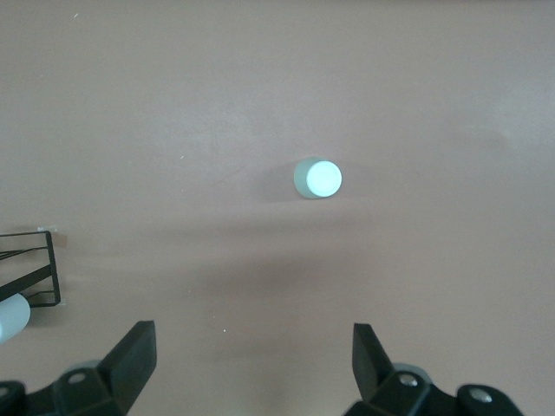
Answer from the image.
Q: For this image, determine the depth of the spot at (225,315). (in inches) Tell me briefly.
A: The camera sees the spot at (225,315) at a depth of 24.5 inches.
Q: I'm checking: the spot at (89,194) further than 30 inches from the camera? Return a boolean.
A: false
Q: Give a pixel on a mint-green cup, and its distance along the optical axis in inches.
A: (318,179), 20.7 inches
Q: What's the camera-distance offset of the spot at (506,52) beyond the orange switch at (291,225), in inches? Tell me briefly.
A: I don't see the orange switch anywhere in the frame.
